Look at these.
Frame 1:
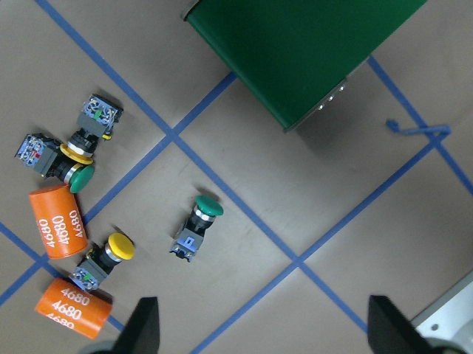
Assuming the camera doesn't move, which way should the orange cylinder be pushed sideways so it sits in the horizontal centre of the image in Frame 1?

Right

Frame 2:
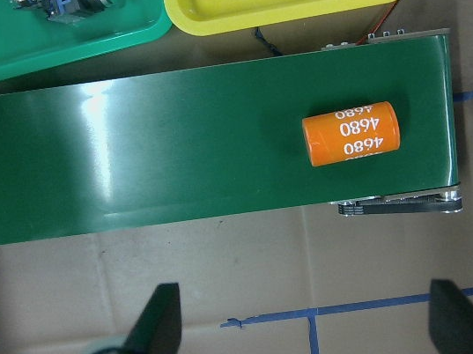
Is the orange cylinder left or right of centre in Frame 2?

Right

